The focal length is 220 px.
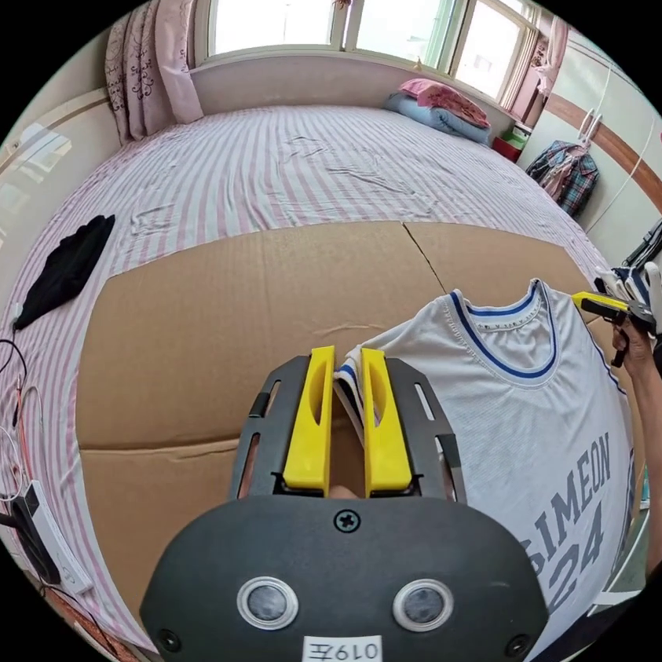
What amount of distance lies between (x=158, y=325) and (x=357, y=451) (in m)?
0.302

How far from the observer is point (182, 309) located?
10.46 inches

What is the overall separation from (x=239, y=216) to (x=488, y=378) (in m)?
0.524

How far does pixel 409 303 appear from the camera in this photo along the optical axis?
0.952 feet

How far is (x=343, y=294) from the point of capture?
0.289 meters

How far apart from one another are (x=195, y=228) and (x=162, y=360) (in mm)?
303

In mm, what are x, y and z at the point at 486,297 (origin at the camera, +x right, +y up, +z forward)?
(260, 61, 315)

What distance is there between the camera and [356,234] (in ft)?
1.148

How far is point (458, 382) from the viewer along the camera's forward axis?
0.238m

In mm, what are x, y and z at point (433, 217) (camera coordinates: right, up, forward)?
(254, 290, 482)

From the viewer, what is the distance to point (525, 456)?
0.193 metres

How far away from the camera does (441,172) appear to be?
2.149 feet

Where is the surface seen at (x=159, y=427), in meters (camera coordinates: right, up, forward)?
(-0.201, -0.106, 0.194)

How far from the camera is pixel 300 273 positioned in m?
0.300

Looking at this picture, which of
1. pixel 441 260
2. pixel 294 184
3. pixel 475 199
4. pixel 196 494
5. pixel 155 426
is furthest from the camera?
pixel 475 199

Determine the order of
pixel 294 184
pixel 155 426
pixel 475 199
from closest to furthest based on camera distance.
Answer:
pixel 155 426 → pixel 294 184 → pixel 475 199

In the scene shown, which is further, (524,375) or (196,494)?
(524,375)

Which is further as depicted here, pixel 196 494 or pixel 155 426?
pixel 155 426

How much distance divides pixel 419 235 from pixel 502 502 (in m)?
0.440

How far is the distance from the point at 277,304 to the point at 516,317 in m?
0.388

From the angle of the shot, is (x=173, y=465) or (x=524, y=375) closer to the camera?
(x=173, y=465)

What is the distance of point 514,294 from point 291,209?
481mm

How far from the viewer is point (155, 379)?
0.718ft
